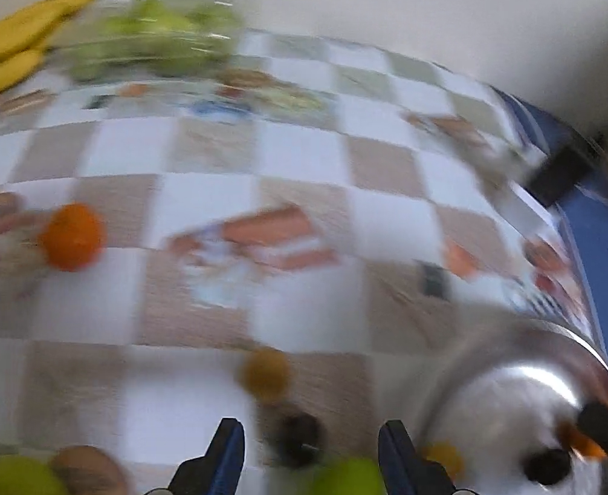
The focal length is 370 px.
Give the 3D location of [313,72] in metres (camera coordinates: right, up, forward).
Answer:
(0.009, 0.182, 0.352)

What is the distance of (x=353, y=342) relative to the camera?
0.672 feet

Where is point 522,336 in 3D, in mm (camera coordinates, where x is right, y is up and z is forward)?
(139, -49, 201)

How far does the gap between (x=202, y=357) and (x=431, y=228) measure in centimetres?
18.3

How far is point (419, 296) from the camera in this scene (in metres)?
0.23

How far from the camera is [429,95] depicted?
373 mm

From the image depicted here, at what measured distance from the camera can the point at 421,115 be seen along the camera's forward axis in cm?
34.6

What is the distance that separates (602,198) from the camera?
0.38 meters

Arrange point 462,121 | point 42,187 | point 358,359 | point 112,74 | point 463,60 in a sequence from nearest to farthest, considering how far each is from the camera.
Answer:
point 358,359
point 42,187
point 112,74
point 462,121
point 463,60

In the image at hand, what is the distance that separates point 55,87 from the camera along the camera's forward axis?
0.966 feet

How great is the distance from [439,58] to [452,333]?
378 mm

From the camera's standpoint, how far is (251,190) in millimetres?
250

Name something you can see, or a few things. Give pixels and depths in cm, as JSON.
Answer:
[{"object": "brownish fruit", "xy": [265, 374], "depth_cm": 16.7}, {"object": "bowl", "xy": [501, 389], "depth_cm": 20.3}, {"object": "brown fruit", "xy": [93, 477], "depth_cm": 13.8}]

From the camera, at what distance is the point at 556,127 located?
1.482 ft

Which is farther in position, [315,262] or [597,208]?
[597,208]

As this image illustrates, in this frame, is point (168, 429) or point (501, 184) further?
point (501, 184)

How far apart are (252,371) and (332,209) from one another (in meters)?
0.13

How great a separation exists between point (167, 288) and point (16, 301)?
0.10m
